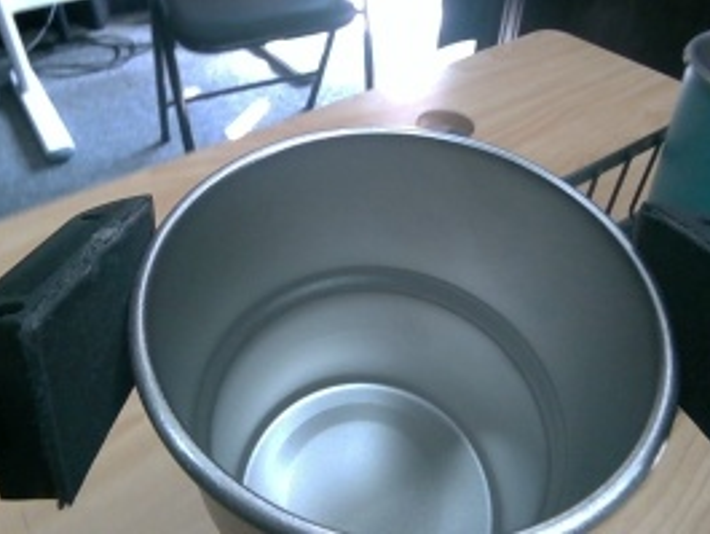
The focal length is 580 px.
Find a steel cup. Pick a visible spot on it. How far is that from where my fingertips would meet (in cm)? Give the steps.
Where the fingertips would meet: at (387, 251), depth ≈ 11.4 cm
Steel cup: at (400, 334), depth ≈ 12.8 cm
Forward = object depth − fingertip depth = 12.8 − 11.4 = 1.4 cm
Right of the fingertips ≈ 0.4 cm
Down from the fingertips ≈ 1.9 cm
Distance = √(forward² + right² + down²) = √(1.4² + 0.4² + 1.9²) = 2.4 cm
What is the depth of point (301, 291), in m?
0.119
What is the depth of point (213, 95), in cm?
145.4
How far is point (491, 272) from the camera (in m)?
0.107
